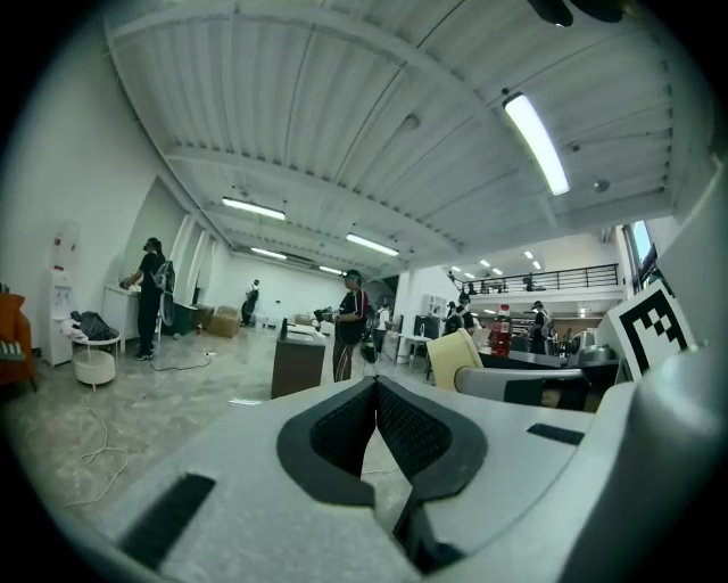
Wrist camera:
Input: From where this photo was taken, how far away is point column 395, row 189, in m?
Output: 2.270m
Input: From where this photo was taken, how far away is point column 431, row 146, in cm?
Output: 144.8cm
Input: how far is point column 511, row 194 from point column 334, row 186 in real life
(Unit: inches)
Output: 98.0in
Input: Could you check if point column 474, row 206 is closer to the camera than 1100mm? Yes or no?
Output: No
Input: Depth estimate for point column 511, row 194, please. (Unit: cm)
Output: 174.6cm
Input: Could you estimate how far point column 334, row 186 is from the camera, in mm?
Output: 2299mm
